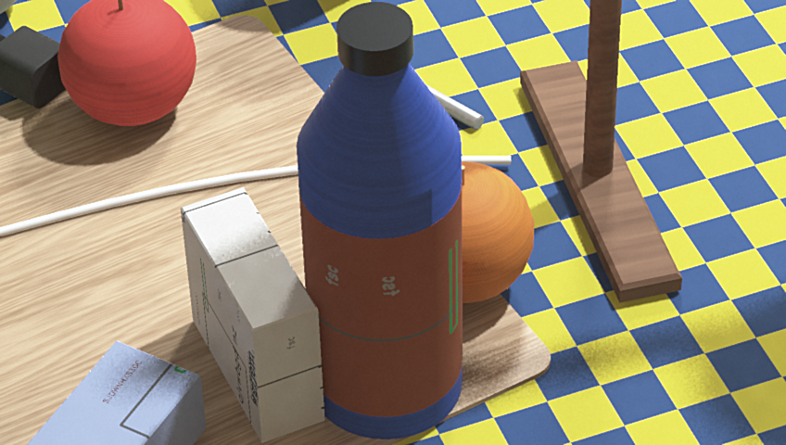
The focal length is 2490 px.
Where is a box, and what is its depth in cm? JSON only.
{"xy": [254, 314], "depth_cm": 104.6}
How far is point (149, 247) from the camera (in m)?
1.180
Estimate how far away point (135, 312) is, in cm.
115.0
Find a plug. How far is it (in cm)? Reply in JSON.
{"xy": [30, 67], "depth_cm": 123.5}
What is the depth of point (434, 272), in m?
1.030
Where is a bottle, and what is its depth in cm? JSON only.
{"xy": [383, 234], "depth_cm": 100.4}
